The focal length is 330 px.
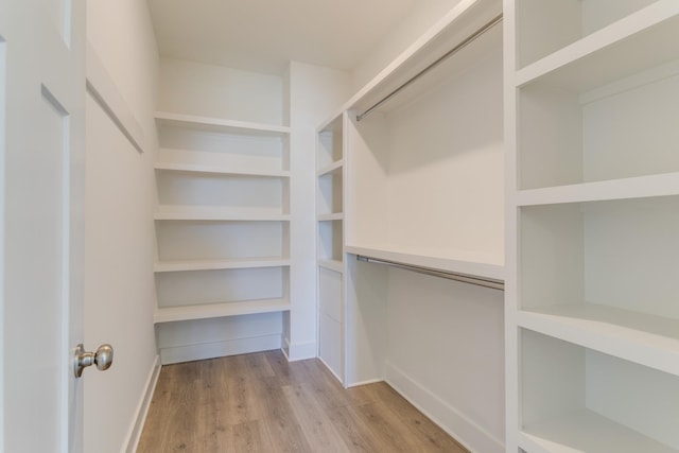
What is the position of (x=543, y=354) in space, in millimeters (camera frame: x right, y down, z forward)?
(662, 416, 1077)

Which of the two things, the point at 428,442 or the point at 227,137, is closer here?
the point at 428,442

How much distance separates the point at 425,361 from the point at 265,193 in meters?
1.99

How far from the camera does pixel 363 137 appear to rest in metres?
2.41

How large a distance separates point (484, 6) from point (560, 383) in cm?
134

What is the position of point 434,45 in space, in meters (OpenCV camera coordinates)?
(0.43, -0.81, 1.49)

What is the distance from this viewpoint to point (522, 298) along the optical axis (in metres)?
1.05

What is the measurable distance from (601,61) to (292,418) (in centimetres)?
219

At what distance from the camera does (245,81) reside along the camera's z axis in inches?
121

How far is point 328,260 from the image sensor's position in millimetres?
2846

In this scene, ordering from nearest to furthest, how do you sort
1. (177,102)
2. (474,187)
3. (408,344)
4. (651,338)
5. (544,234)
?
(651,338), (544,234), (474,187), (408,344), (177,102)

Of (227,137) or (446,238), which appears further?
(227,137)

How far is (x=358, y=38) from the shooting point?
102 inches

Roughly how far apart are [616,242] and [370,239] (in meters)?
1.51

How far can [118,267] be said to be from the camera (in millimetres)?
1522

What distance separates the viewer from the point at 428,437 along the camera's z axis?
1.81 metres

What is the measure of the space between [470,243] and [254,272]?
6.67 ft

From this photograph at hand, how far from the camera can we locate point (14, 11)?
0.45 metres

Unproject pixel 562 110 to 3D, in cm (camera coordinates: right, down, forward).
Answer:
(75, -39, 111)

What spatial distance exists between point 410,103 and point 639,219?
4.97ft

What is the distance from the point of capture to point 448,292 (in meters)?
1.90

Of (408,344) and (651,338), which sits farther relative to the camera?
(408,344)

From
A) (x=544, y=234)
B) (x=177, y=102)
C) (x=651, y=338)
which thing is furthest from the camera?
(x=177, y=102)
